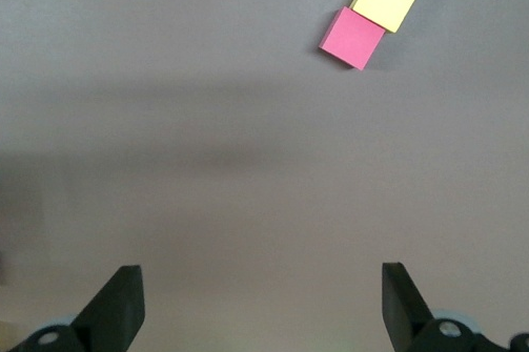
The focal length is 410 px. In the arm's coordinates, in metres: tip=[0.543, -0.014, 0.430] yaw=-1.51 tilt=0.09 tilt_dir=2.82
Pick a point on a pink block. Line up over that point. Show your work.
Pink block: at (352, 38)
Going straight down, the gripper lands at: (290, 102)
Error right in the picture ~ 0.082 m
Error up in the picture ~ 0.090 m
Picture right, in the arm's axes = (cos(yaw), sin(yaw)) = (cos(-1.51), sin(-1.51)) = (0.061, -0.998)
Picture up, in the arm's axes = (-sin(yaw), cos(yaw)) = (0.998, 0.061)
Move = error right * picture right + error up * picture up = 0.082 * (0.061, -0.998) + 0.090 * (0.998, 0.061) = (0.095, -0.076) m
New position = tip + move = (0.543, -0.014) + (0.095, -0.076) = (0.638, -0.090) m
Distance to move = sqrt(0.095**2 + (-0.076)**2) = 0.122 m
Lined up to begin with (within 0.02 m)? 0.122 >= 0.02, so no
